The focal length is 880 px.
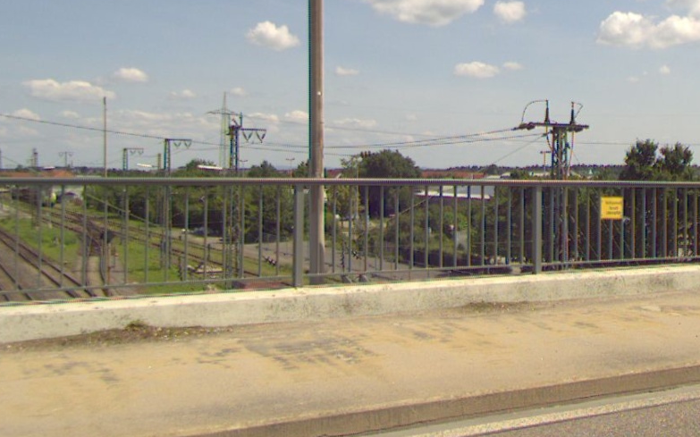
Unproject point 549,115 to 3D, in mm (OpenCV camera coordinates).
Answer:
(6964, -3434, 29991)

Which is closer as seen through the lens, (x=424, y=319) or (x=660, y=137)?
(x=424, y=319)

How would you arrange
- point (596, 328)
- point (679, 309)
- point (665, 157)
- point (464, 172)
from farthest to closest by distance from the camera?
1. point (665, 157)
2. point (464, 172)
3. point (679, 309)
4. point (596, 328)

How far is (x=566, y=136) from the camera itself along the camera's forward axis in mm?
30256

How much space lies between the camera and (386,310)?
785 cm

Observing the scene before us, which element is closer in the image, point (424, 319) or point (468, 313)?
point (424, 319)

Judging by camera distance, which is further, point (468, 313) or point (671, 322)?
point (468, 313)

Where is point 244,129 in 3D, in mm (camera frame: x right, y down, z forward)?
(-7410, -6226, 64648)

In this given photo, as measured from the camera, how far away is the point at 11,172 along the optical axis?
22.1 ft

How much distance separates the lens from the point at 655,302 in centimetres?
798

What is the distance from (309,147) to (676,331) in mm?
3484

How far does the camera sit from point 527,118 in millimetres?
30112

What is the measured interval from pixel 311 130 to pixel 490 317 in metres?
2.26

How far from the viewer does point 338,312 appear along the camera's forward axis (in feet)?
24.9

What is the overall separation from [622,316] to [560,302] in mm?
865

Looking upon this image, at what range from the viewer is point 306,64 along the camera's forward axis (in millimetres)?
7923

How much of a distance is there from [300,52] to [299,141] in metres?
0.77

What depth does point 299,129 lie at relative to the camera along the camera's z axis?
312 inches

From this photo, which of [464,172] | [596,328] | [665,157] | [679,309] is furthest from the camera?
[665,157]

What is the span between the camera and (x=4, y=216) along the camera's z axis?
674cm

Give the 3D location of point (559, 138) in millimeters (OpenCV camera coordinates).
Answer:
(7350, -2662, 30067)

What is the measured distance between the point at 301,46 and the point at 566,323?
3277 mm

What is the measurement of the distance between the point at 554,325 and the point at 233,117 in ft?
192
